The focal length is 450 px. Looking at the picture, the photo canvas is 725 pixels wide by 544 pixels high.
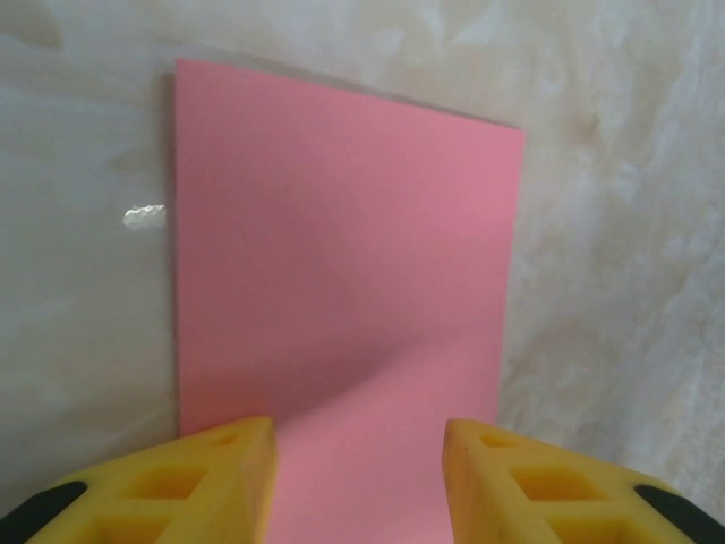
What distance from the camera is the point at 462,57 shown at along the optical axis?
110 mm

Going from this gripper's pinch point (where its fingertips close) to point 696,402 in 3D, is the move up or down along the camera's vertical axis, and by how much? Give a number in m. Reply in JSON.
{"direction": "down", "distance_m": 0.041}

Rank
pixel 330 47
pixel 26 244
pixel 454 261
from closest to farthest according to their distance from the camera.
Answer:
pixel 26 244
pixel 330 47
pixel 454 261

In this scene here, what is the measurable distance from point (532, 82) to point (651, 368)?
160mm

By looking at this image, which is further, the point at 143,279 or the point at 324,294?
the point at 324,294

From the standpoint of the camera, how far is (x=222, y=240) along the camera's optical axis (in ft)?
0.266

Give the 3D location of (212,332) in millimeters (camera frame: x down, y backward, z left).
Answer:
(11, -83, 27)

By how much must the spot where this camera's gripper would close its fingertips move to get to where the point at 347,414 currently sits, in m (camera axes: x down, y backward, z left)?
(-0.002, -0.011, 0.003)

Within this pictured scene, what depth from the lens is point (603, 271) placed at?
168 millimetres

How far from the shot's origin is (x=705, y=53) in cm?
19.1

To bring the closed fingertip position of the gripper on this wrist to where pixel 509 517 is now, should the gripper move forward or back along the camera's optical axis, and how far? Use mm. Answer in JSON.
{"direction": "back", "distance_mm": 37}

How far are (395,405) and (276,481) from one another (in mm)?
34

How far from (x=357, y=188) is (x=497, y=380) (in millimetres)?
80

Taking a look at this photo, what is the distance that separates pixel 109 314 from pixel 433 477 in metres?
0.098

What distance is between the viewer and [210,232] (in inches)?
3.15

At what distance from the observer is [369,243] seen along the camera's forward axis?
10.1 centimetres

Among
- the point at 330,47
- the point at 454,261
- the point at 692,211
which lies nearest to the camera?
the point at 330,47

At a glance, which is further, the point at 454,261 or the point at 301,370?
the point at 454,261

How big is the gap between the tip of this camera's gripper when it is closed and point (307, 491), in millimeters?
21

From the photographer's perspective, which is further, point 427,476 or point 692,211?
point 692,211

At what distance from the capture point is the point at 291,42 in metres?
0.084

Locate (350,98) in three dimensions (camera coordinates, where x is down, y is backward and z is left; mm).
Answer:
(-37, -92, 1)

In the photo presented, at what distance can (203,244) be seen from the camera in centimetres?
8.0

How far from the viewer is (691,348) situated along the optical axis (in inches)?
9.44

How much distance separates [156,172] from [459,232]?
75mm

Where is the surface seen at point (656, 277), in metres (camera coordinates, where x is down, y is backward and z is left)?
(0.001, -0.198, -0.135)
